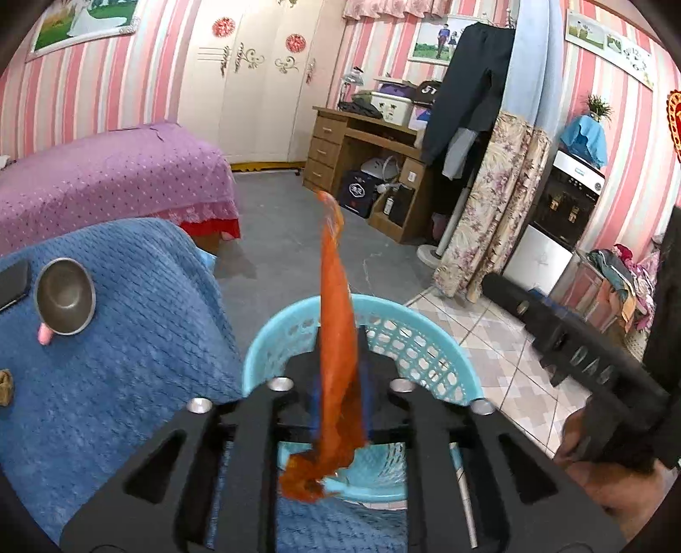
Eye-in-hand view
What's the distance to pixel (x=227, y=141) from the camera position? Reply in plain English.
It's about 79.1 inches away.
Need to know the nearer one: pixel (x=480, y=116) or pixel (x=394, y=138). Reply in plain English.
Closer: pixel (x=480, y=116)
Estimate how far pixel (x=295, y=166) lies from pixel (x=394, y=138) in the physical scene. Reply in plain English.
~53.7 inches
